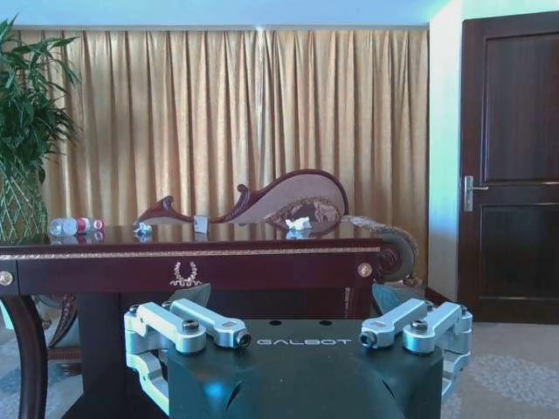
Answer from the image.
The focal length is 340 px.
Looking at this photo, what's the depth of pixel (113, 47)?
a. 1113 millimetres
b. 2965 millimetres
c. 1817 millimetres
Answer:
b
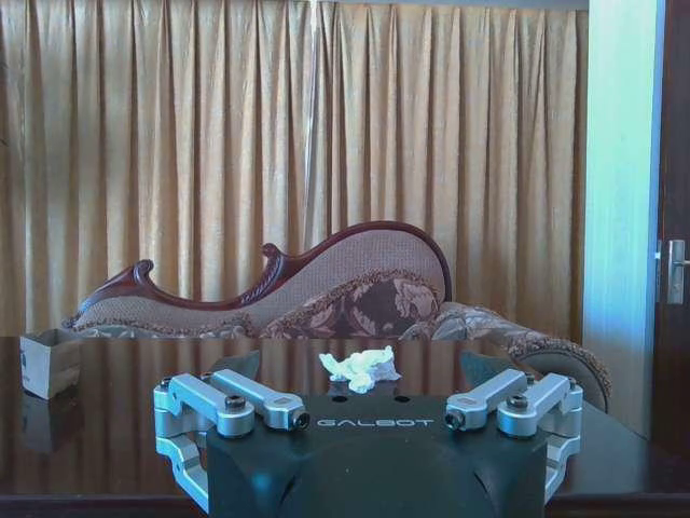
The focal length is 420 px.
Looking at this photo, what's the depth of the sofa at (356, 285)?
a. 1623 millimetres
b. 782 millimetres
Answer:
a
